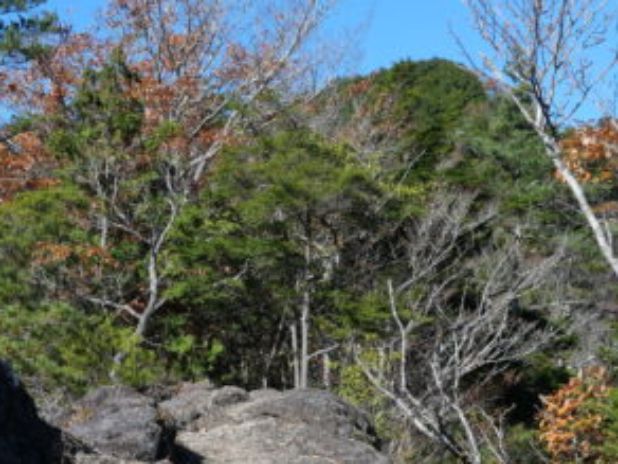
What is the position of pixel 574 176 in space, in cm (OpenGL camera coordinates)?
(190, 39, -782)

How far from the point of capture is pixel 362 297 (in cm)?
1897

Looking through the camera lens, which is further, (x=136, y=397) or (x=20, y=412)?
(x=136, y=397)

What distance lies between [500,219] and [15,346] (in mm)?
12435

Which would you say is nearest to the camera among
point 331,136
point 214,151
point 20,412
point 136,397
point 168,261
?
point 20,412

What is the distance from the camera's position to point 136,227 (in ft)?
56.1

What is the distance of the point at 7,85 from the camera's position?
2357 centimetres

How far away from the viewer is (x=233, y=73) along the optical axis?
23762mm

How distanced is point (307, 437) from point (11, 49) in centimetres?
1478

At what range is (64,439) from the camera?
6742 millimetres

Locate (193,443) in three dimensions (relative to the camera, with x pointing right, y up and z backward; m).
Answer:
(-1.21, -2.22, -10.36)

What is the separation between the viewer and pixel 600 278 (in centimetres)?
2487

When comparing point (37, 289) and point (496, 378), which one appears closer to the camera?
point (37, 289)

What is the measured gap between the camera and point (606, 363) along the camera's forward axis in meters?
17.8

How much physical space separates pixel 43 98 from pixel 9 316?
9.94 meters

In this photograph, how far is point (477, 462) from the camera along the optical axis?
38.4 feet

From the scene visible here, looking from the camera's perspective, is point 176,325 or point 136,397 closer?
point 136,397

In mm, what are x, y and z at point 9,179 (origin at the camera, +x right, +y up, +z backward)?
(-6358, 1156, -20726)

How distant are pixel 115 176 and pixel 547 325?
32.8 ft

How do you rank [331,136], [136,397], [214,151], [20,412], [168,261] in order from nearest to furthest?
1. [20,412]
2. [136,397]
3. [168,261]
4. [214,151]
5. [331,136]

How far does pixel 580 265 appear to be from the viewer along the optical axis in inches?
939

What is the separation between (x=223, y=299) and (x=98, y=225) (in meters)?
2.78

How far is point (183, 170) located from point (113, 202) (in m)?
1.79
